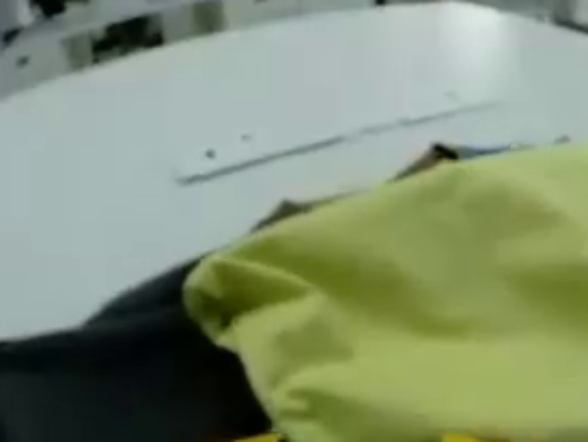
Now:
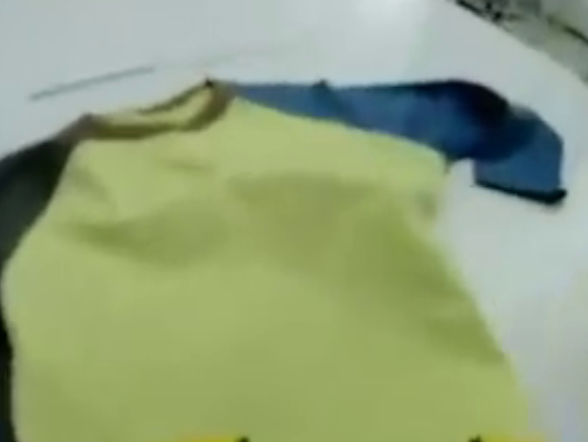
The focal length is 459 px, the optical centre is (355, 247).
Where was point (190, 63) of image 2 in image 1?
[390, 127]
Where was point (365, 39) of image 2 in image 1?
[561, 86]
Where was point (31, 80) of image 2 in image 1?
[171, 160]
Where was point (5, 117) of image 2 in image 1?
[146, 210]
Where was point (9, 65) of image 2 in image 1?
[133, 143]
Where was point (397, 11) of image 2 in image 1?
[563, 54]
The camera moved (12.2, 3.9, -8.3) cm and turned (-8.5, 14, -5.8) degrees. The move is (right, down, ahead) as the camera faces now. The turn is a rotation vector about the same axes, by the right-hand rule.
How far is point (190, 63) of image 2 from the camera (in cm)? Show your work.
In image 1: (390, 127)
Lens distortion: too large to triangulate
Depth: about 41.6 cm
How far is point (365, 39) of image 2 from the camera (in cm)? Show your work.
In image 1: (561, 86)
Lens distortion: too large to triangulate
Depth: about 54.1 cm
